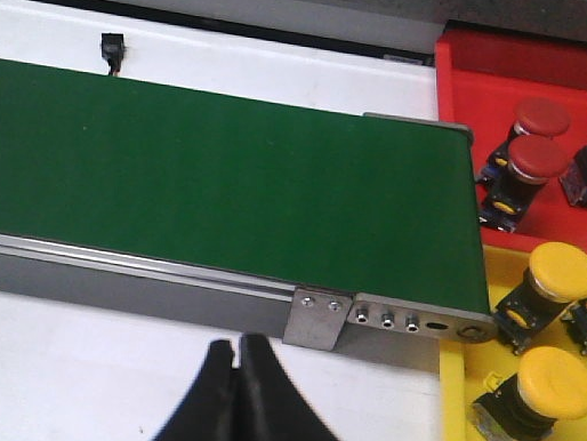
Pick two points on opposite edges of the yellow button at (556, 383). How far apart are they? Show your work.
Actual size: about 3.5 cm
Endpoints: (556, 349), (556, 418)
Size in the image = 418 - 349 = 69 px
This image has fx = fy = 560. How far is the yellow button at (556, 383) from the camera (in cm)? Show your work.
Depth = focal length * actual size / size in the image = 560 * 3.5 / 69 = 28.4 cm
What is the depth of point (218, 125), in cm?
38.8
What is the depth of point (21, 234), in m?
0.326
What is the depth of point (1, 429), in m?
0.329
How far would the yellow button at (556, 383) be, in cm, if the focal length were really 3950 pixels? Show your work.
Depth = focal length * actual size / size in the image = 3950 * 3.5 / 69 = 200.4 cm
